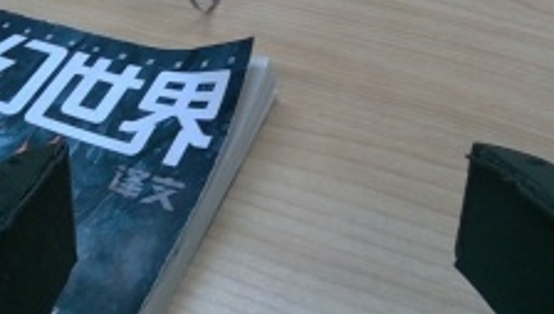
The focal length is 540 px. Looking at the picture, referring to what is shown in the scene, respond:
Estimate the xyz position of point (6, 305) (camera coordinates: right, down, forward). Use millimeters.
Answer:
(-36, 20, 68)

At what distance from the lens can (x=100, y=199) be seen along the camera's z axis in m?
0.180

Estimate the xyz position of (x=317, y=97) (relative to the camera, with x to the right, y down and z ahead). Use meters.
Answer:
(0.016, -0.024, 0.216)

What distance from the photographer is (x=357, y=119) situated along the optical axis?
209 mm

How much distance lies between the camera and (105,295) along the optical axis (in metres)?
0.159

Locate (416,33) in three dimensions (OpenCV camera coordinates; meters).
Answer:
(0.058, -0.052, 0.233)

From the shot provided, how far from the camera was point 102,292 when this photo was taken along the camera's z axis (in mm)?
159

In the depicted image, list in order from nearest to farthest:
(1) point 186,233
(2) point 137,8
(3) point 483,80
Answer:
(1) point 186,233
(3) point 483,80
(2) point 137,8

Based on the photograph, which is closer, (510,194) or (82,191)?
(510,194)

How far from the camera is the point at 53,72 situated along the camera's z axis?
220mm

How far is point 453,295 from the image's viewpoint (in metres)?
0.171

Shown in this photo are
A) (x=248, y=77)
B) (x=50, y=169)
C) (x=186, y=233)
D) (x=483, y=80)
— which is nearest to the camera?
(x=50, y=169)

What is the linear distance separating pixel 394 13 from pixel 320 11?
0.032m

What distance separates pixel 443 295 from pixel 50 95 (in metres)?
0.164

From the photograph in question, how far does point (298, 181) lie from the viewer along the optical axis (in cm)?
19.5

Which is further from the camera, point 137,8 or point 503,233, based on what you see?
point 137,8

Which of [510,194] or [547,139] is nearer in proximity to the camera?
[510,194]

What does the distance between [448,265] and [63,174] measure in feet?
0.426

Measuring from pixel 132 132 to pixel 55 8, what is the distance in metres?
0.106

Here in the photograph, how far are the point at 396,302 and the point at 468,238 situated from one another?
0.261ft

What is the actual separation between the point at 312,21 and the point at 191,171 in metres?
0.101

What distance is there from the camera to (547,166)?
90 millimetres

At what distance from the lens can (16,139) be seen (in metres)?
0.200
